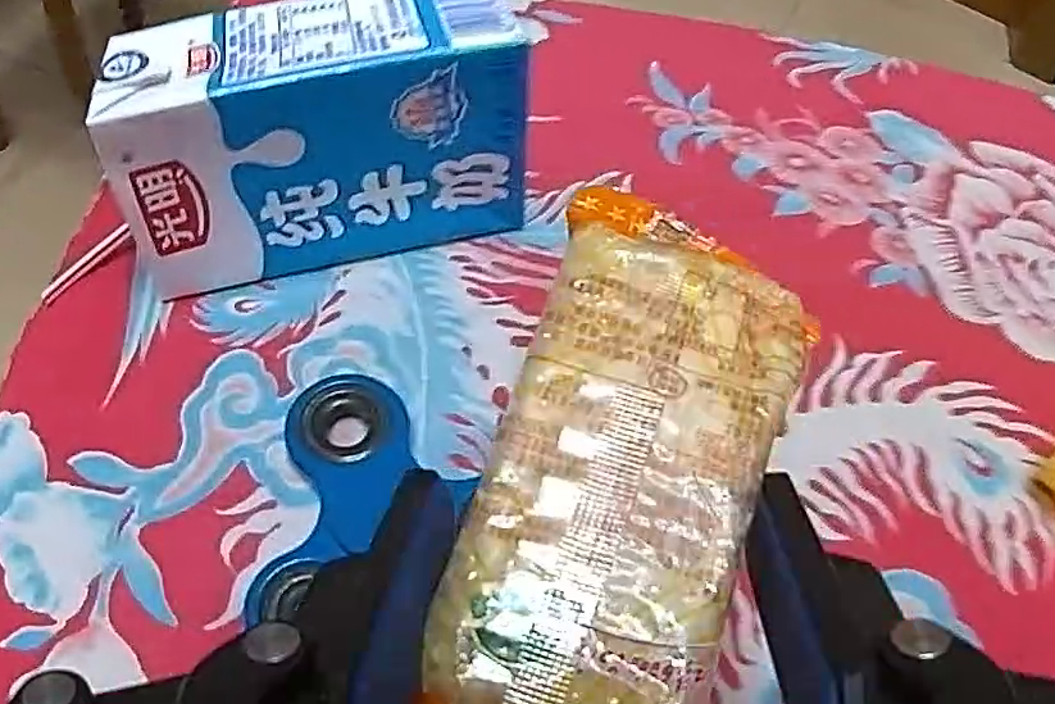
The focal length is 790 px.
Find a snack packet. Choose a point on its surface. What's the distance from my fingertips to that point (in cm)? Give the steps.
Where the fingertips would meet: at (605, 494), depth: about 13.1 cm
Snack packet: at (583, 595), depth: about 9.9 cm
Ahead = object depth - fingertip depth = 9.9 - 13.1 = -3.2 cm
Right of the fingertips: about -0.3 cm
Down from the fingertips: about 0.6 cm
Total distance = sqrt(ahead^2 + right^2 + down^2) = sqrt((-3.2)^2 + (-0.3)^2 + 0.6^2) = 3.3 cm
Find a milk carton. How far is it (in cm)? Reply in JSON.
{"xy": [291, 132], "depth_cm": 17.3}
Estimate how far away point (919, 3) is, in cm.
160.7
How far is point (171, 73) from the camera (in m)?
0.161
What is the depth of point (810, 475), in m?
0.183
